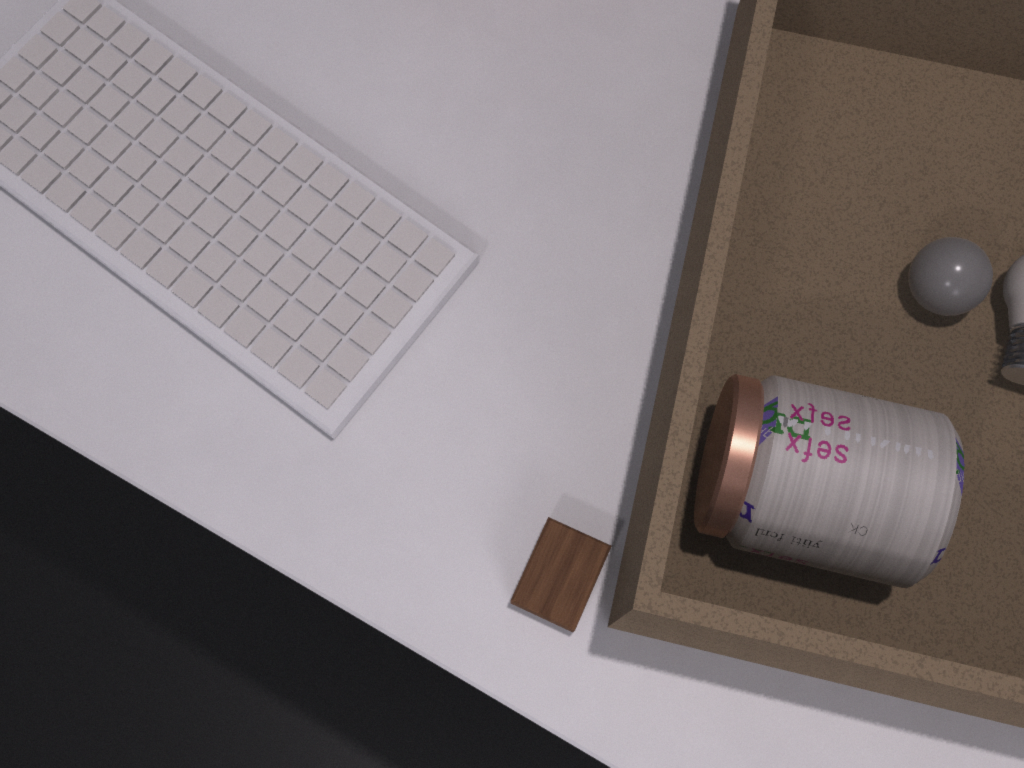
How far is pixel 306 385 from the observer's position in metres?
0.593

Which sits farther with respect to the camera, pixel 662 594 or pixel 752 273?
pixel 752 273

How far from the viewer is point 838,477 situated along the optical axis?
0.503m

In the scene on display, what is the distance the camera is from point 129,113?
63.4 cm

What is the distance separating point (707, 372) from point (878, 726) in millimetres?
202

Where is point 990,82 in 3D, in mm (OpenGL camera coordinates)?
(286, 180, -658)

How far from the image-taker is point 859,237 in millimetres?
630

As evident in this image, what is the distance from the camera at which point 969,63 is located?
0.655m

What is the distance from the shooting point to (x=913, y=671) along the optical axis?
0.450 m

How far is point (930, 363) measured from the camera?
609mm

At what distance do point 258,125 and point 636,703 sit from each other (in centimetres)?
38.2

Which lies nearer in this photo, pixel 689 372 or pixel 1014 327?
pixel 689 372

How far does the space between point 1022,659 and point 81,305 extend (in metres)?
0.540

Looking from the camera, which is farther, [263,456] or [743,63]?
[263,456]

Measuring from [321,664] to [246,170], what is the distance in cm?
98.1

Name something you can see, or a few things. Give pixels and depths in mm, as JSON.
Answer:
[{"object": "jar", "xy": [830, 479], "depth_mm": 503}, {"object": "keyboard", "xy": [219, 207], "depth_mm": 618}]

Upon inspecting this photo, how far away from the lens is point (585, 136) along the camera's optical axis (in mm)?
650

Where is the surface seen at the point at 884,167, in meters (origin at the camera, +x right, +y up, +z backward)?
(0.217, 0.126, -0.642)
